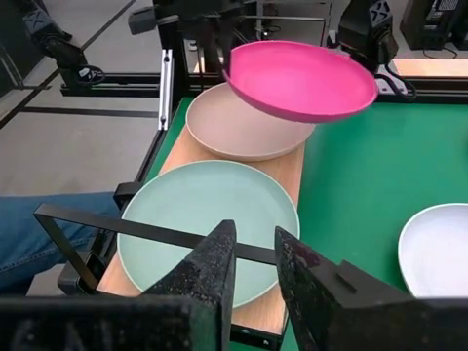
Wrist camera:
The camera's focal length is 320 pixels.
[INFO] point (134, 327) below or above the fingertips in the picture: below
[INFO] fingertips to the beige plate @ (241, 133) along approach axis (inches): 15.5
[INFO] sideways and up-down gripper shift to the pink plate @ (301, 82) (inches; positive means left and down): [-4.0, -1.1]
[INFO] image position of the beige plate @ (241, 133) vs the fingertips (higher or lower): higher
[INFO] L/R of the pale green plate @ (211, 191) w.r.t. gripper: left
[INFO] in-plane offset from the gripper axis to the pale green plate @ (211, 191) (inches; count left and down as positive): [0.9, 4.0]
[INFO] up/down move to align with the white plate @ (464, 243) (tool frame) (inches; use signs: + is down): 5.9
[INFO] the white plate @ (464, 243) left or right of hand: right
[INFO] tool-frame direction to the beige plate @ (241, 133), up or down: down
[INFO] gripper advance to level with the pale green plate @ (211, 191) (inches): 10.8
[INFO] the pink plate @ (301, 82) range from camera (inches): 17.1
